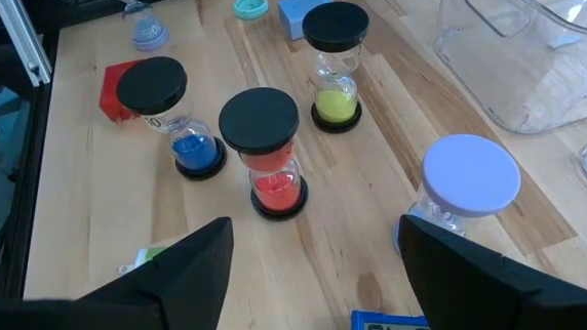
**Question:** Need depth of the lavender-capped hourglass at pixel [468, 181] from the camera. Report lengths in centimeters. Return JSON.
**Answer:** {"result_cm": 16}

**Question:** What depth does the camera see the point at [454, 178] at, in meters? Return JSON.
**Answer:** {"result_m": 0.16}

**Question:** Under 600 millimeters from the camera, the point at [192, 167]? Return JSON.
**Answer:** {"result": true}

